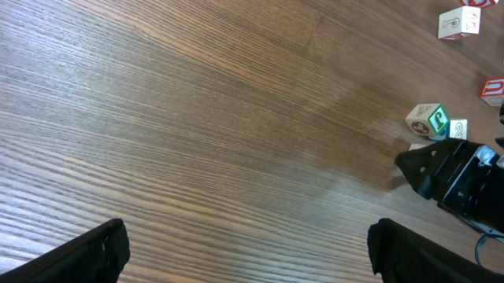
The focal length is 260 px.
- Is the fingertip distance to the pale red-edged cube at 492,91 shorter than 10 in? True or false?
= False
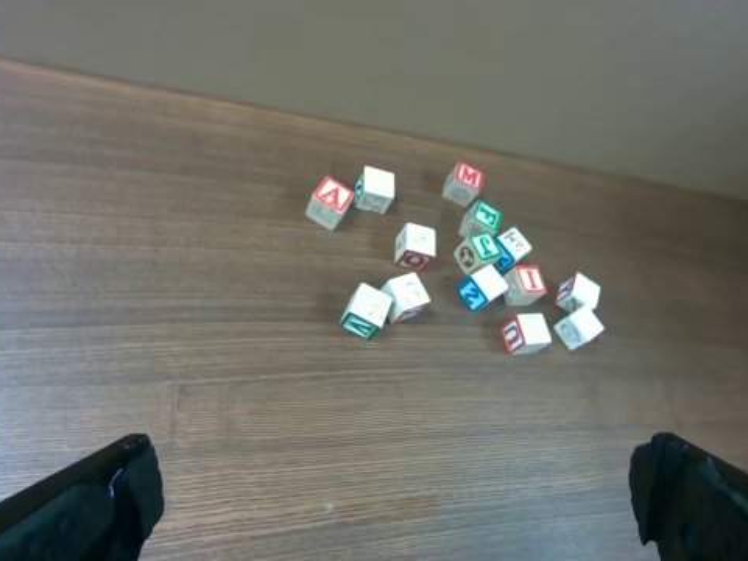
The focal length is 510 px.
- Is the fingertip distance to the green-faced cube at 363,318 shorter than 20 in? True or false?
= True
